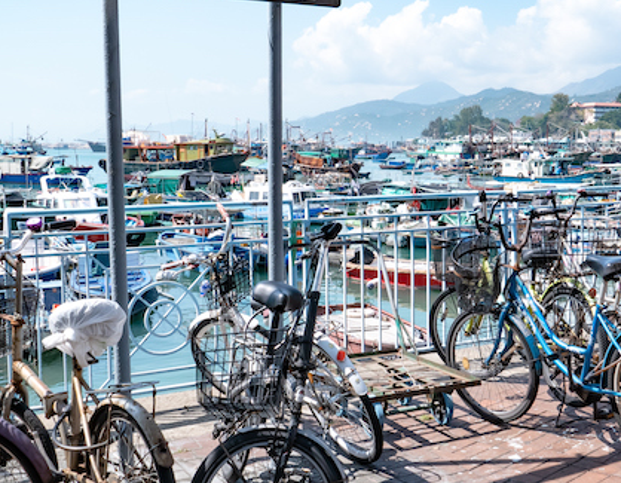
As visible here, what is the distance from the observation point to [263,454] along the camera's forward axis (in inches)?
112

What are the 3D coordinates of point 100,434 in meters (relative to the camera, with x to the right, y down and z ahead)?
(-0.84, 0.78, 2.99)

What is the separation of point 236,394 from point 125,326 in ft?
2.00

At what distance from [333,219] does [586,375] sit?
1900mm

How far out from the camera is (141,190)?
137 ft

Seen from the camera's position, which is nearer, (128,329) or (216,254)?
(128,329)

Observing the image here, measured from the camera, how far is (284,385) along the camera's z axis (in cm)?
305

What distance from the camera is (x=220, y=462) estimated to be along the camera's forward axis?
283cm

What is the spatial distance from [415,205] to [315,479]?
23576mm

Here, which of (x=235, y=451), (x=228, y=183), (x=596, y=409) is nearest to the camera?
(x=235, y=451)

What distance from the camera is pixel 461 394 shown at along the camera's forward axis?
179 inches

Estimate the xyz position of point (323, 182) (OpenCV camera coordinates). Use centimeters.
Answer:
(95, -421, 4927)

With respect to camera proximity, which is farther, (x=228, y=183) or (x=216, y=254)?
(x=228, y=183)

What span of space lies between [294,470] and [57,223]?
2582 mm

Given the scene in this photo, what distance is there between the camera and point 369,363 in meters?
4.55

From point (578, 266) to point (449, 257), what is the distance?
1.02 meters

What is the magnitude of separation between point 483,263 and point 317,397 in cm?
182

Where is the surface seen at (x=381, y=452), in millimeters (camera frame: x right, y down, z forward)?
(391, 1145, 3844)

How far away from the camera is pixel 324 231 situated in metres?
3.79

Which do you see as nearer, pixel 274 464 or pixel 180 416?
pixel 274 464

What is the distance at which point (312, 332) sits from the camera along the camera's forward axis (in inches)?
129

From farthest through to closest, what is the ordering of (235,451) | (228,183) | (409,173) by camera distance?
1. (409,173)
2. (228,183)
3. (235,451)

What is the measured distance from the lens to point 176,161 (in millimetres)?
54024
